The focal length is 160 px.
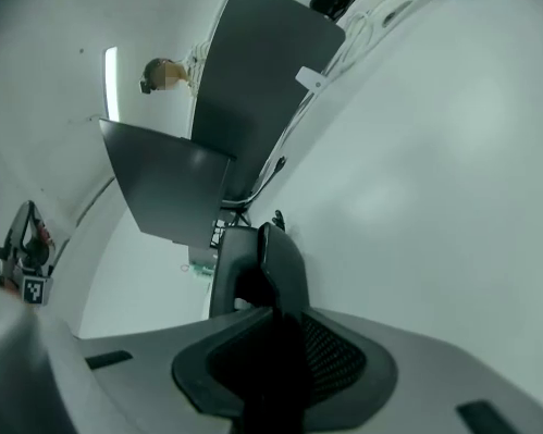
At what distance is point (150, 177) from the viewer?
429 mm

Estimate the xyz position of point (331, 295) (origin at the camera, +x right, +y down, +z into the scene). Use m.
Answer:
(0.047, 0.062, 0.116)

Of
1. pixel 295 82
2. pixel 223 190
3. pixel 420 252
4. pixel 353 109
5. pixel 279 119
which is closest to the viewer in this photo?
pixel 420 252

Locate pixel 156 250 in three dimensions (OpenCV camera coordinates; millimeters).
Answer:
(-1811, 495, 2277)

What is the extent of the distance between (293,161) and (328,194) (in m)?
0.169

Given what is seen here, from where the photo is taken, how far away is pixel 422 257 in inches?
2.49

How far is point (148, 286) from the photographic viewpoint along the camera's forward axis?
6.469ft

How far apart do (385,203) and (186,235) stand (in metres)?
0.788

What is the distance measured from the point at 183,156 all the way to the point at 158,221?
1.340 feet

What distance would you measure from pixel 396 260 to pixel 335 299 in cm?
5.6

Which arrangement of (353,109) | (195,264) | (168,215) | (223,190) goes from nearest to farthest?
(353,109)
(223,190)
(168,215)
(195,264)

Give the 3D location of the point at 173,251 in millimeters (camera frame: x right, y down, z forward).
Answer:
(-1542, 521, 2358)

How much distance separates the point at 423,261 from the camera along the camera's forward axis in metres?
0.062

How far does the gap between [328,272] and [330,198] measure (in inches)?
2.93

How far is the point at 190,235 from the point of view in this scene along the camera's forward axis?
2.355ft

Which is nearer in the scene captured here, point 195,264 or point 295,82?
point 295,82

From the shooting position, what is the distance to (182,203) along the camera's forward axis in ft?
1.726

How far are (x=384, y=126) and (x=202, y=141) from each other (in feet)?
1.590

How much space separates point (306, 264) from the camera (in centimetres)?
16.3

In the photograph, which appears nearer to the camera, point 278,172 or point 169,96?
point 278,172

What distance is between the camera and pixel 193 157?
37.3 cm

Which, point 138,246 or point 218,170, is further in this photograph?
point 138,246

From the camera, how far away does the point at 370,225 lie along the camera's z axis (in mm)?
104
